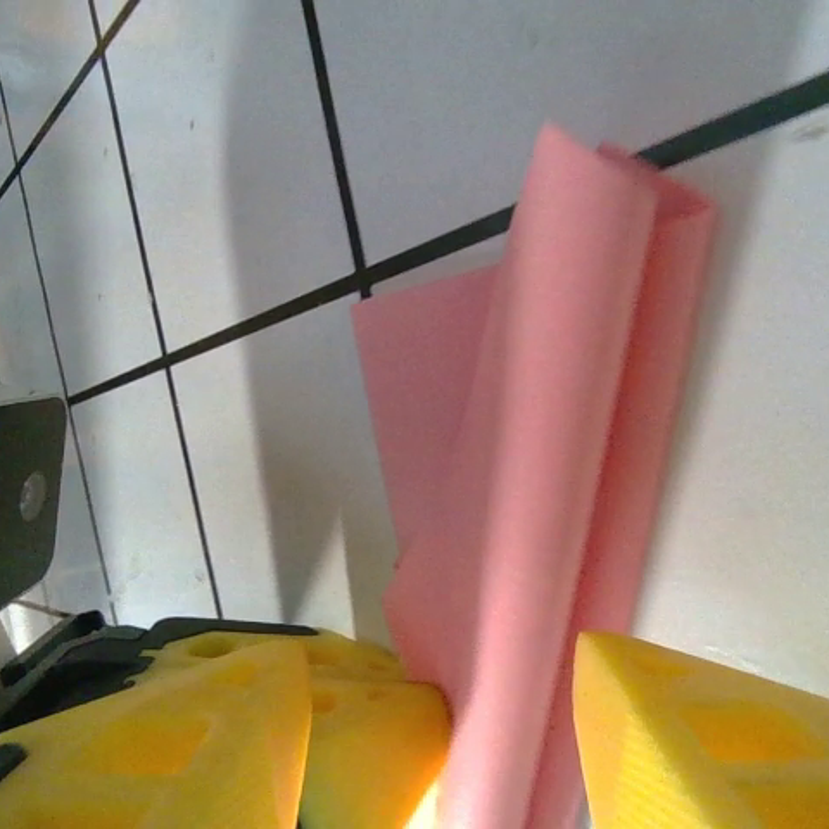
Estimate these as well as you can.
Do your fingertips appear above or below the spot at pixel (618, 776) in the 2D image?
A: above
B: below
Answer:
A
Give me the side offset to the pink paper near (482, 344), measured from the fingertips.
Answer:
0.8 centimetres to the right
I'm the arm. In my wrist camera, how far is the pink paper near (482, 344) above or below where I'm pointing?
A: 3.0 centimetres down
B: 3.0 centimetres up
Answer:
B
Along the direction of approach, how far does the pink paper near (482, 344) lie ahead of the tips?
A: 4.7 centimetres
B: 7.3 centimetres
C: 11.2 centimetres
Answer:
A
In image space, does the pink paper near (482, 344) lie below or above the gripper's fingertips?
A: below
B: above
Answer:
B
